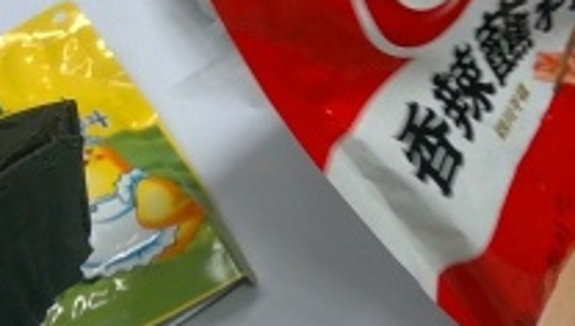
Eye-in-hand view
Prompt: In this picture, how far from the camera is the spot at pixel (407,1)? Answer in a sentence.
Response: The z-distance from the camera to the spot at pixel (407,1) is 16.3 cm.

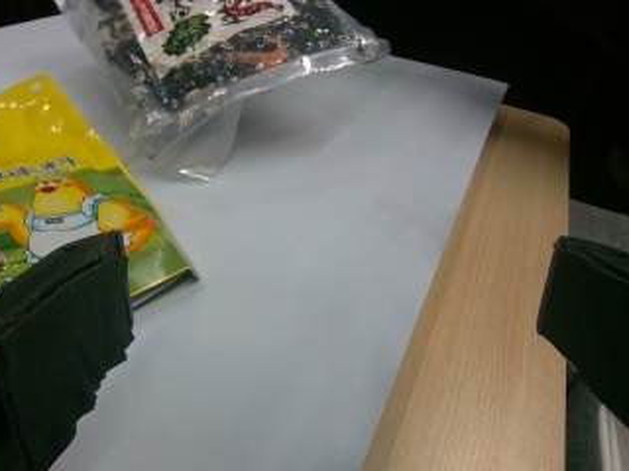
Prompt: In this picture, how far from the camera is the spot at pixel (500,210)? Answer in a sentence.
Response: The z-distance from the camera to the spot at pixel (500,210) is 31.5 cm.

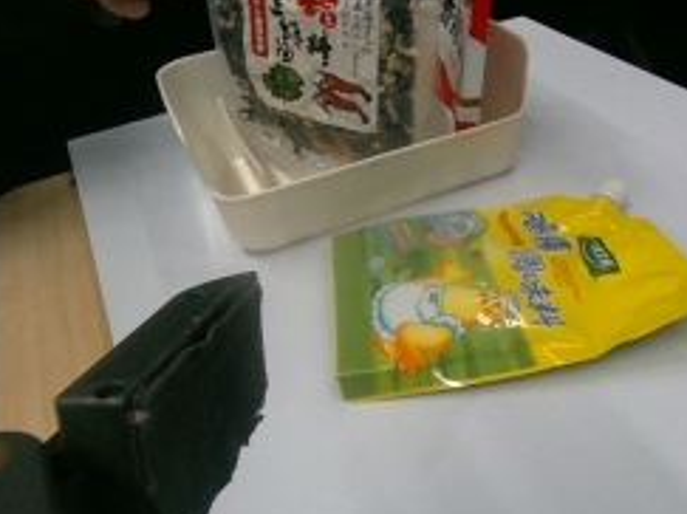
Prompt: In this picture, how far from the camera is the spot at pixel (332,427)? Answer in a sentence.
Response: The z-distance from the camera to the spot at pixel (332,427) is 30.1 cm.

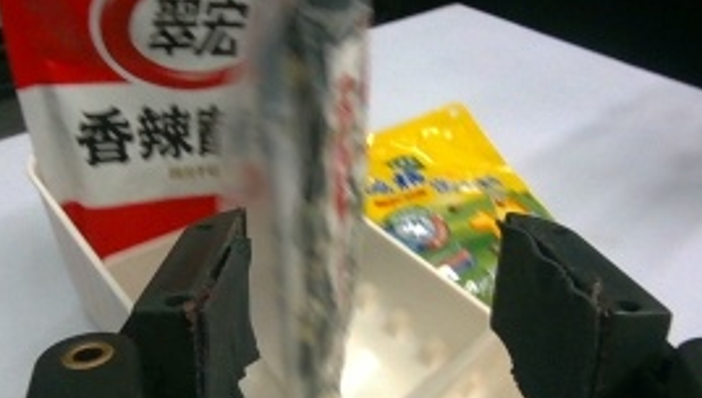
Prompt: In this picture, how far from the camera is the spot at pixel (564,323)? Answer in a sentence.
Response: The z-distance from the camera to the spot at pixel (564,323) is 8.2 cm.

